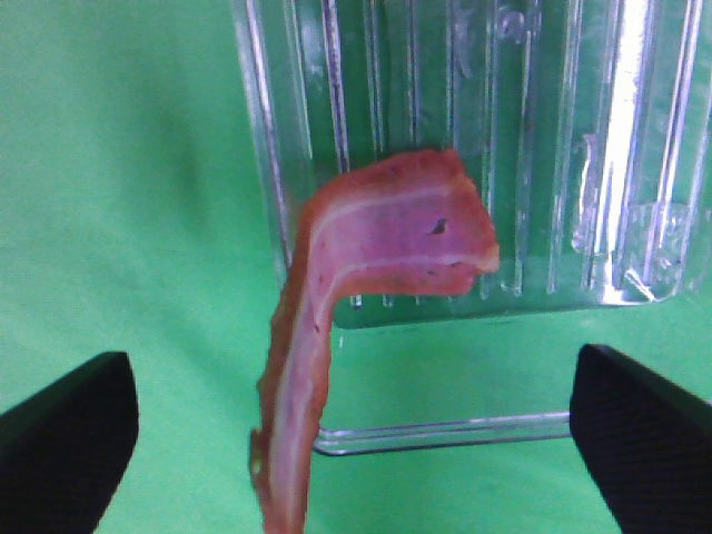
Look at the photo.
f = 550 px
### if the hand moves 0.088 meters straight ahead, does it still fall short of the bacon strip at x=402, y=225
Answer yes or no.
no

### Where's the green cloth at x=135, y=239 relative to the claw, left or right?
left

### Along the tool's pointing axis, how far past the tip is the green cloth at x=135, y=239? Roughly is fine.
0.06 meters

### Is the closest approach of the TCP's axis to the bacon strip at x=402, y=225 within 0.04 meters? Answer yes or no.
yes

